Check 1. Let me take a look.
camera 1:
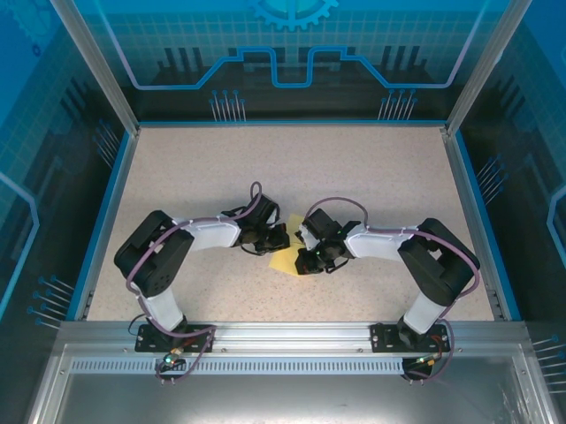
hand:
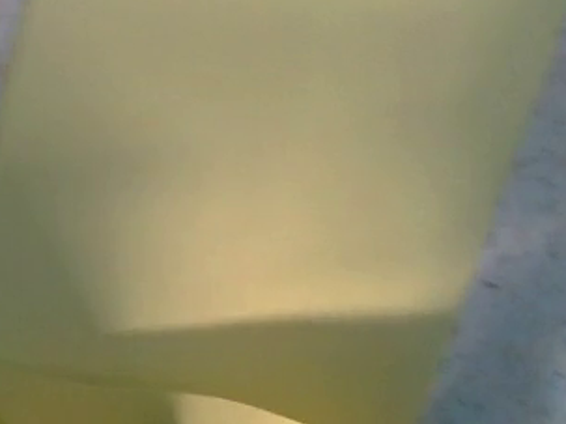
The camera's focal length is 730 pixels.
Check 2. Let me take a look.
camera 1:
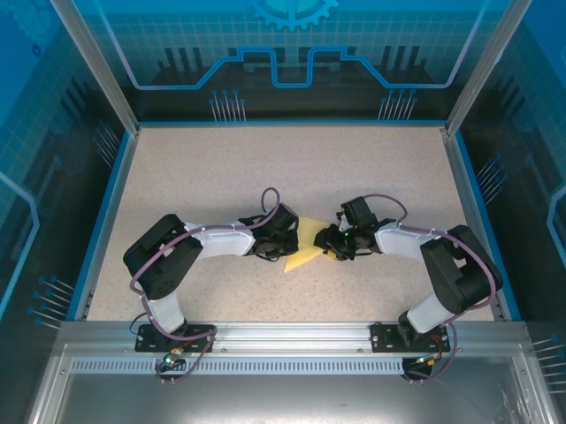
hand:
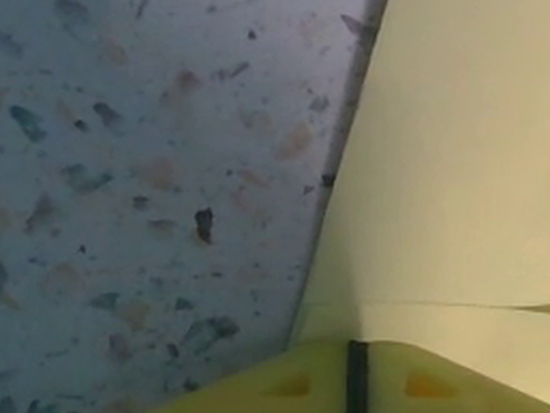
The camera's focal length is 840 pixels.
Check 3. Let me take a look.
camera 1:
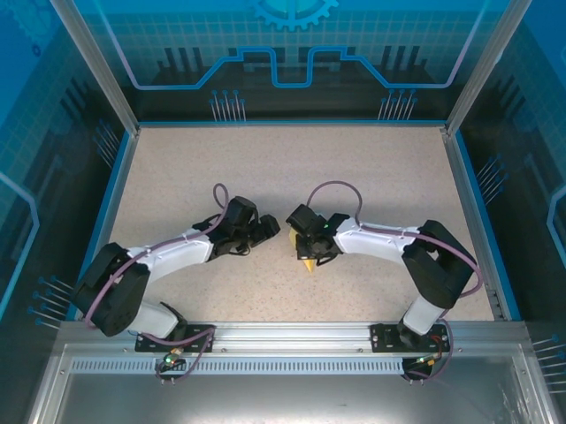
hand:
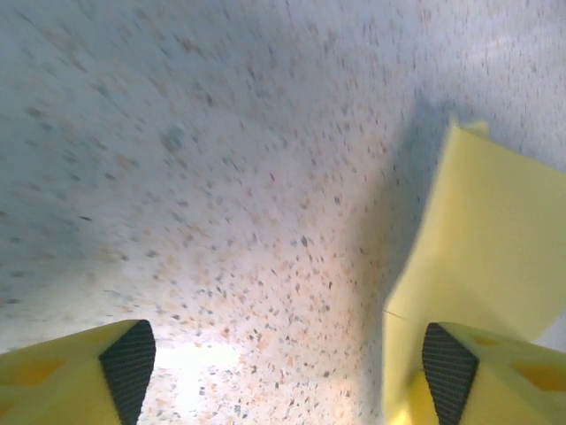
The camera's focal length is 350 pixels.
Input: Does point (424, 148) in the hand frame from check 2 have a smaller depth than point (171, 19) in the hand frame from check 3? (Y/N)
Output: Y
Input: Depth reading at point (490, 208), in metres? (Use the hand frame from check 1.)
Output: 0.142
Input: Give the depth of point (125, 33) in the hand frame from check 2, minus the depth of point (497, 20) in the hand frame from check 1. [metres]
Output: -0.050
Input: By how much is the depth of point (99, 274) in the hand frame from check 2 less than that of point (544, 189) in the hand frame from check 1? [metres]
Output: 0.070
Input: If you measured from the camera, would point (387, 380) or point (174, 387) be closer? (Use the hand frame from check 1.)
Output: point (174, 387)
